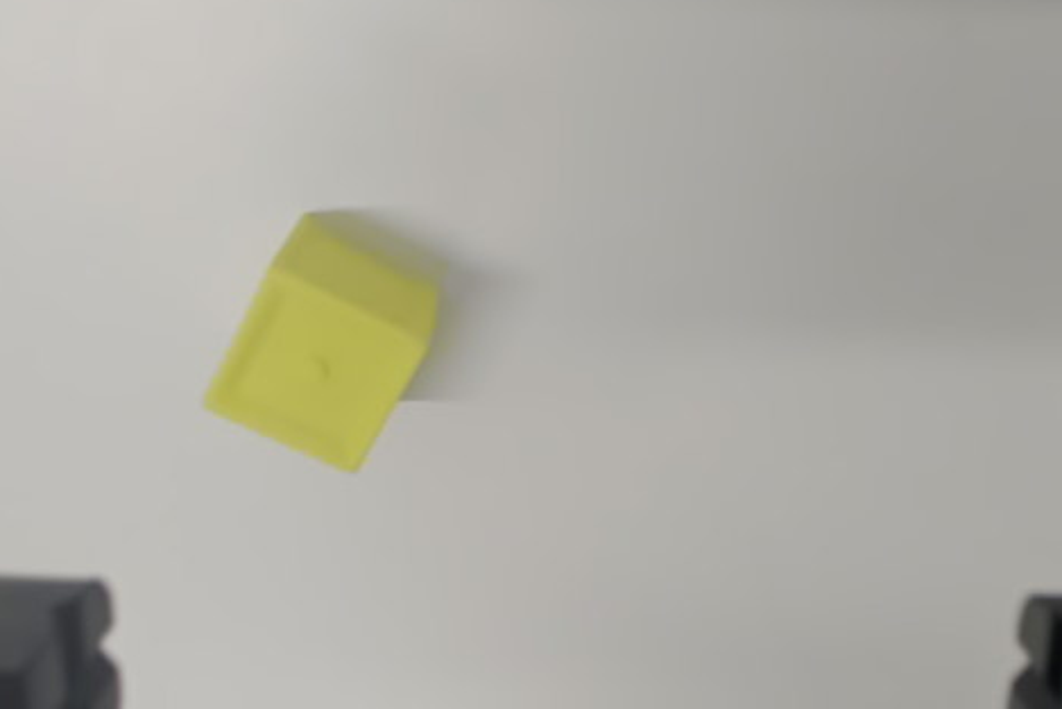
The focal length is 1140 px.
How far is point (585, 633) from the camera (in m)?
0.461
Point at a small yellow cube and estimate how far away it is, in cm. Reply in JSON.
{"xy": [333, 343], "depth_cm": 35.6}
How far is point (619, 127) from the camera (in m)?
0.394
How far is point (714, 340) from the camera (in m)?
0.422
